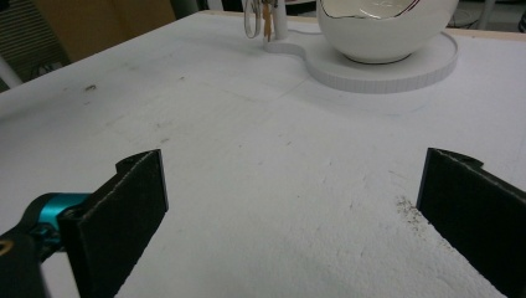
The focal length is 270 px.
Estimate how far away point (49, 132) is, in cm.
33.0
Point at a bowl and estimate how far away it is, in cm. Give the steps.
Pixel: (377, 30)
Opposite edges: (323, 31), (439, 31)
Size in pixels = 439 - 323 = 116 px
Real size ≈ 11.0 cm
Depth = focal length × real size / size in pixels = 270 × 11.0 / 116 = 25.6 cm
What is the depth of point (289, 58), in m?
0.370
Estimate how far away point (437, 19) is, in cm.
24.1
